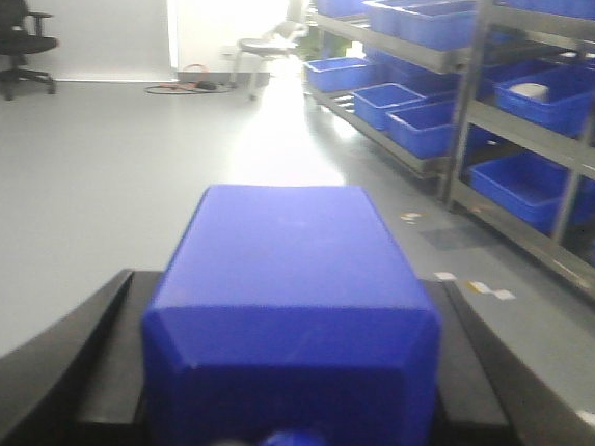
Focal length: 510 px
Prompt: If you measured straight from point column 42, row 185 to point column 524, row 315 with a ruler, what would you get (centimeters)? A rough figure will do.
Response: Looks like 222 cm.

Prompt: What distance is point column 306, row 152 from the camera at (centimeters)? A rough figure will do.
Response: Depth: 323 cm.

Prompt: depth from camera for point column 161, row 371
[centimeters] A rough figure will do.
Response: 7 cm, roughly.

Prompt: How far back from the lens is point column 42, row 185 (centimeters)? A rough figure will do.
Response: The camera is 252 cm from point column 42, row 185.

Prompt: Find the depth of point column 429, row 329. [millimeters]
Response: Somewhere near 75 mm.

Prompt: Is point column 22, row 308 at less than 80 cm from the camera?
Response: no

